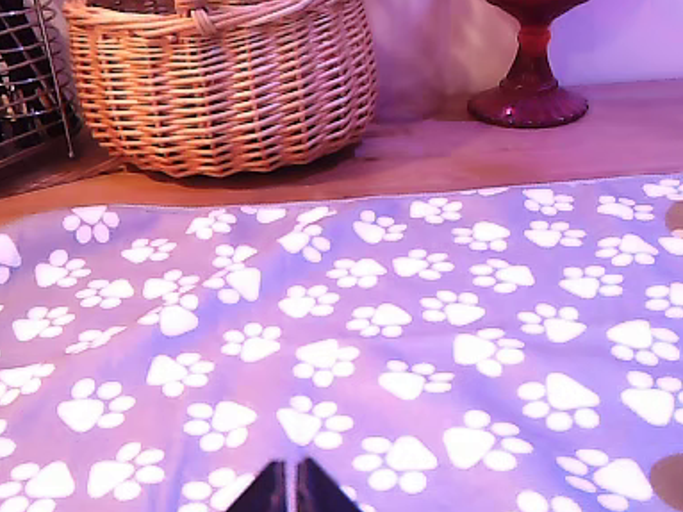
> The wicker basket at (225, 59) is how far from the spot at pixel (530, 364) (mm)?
278 millimetres
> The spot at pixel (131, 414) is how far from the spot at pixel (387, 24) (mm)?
437 millimetres
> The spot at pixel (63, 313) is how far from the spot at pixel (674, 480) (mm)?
303 millimetres
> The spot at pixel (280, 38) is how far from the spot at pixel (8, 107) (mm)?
215 millimetres
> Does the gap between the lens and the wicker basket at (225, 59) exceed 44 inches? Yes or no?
No
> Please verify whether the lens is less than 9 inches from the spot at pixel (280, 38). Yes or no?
No
